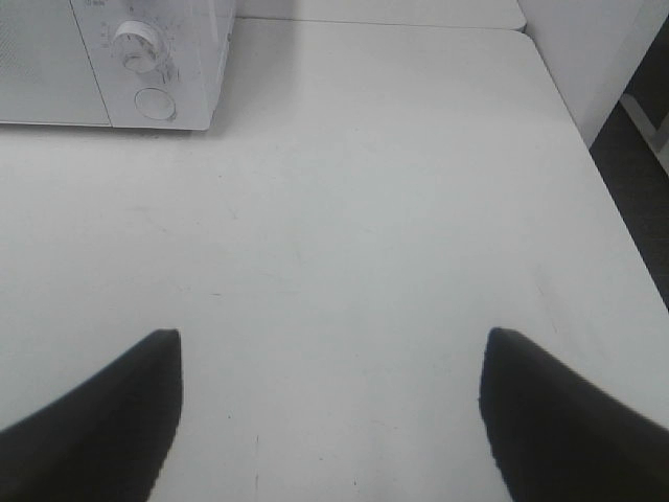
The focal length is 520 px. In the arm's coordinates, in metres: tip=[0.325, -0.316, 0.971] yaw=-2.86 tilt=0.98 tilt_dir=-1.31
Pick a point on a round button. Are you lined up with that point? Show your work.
Round button: at (154, 101)
Spot straight below the gripper: below the image
Offset right in the image: about -0.149 m
Offset up in the image: about 0.330 m
Image right, in the arm's axes = (cos(yaw), sin(yaw)) = (cos(-2.86), sin(-2.86)) = (-0.961, -0.278)
Image up, in the arm's axes = (-sin(yaw), cos(yaw)) = (0.278, -0.961)
Move = offset right * image right + offset up * image up = -0.149 * (-0.961, -0.278) + 0.330 * (0.278, -0.961) = (0.235, -0.276) m
New position = tip + move = (0.325, -0.316) + (0.235, -0.276) = (0.560, -0.592) m
Distance to move = sqrt(0.235^2 + (-0.276)^2) = 0.362 m
Lined up (within 0.02 m)? 0.362 >= 0.02, so no
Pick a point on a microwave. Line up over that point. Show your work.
Microwave: at (115, 62)
Spot straight below the gripper: below the image
Offset right in the image: about -0.173 m
Offset up in the image: about 0.333 m
Image right, in the arm's axes = (cos(yaw), sin(yaw)) = (cos(-2.86), sin(-2.86)) = (-0.961, -0.278)
Image up, in the arm's axes = (-sin(yaw), cos(yaw)) = (0.278, -0.961)
Move = offset right * image right + offset up * image up = -0.173 * (-0.961, -0.278) + 0.333 * (0.278, -0.961) = (0.259, -0.272) m
New position = tip + move = (0.325, -0.316) + (0.259, -0.272) = (0.584, -0.588) m
Distance to move = sqrt(0.259^2 + (-0.272)^2) = 0.376 m
Lined up before moving (within 0.02 m)? 0.376 >= 0.02, so no
